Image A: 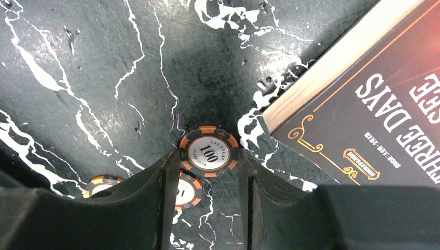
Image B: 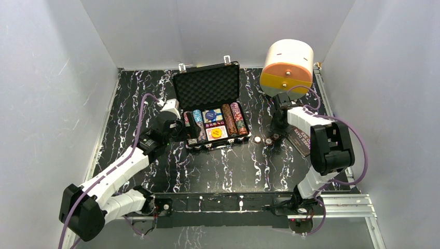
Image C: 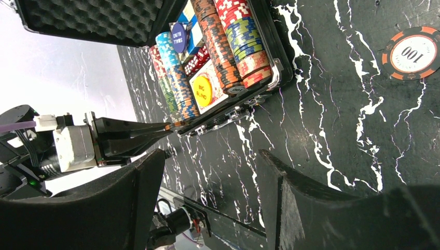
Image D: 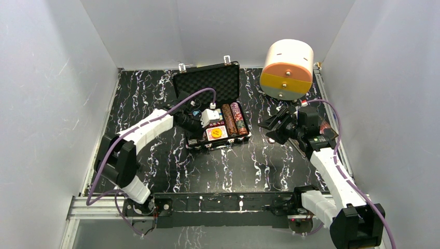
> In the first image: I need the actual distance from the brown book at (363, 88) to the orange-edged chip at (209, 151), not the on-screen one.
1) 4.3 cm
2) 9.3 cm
2)
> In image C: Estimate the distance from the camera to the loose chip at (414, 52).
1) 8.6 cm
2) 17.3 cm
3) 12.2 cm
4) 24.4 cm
2)
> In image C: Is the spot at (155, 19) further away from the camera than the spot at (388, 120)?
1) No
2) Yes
2)
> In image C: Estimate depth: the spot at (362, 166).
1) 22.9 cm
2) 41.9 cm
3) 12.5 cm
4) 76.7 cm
1)
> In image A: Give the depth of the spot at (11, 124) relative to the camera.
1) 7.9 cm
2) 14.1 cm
2)
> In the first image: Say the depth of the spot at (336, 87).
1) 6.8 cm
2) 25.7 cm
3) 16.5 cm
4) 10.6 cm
4)
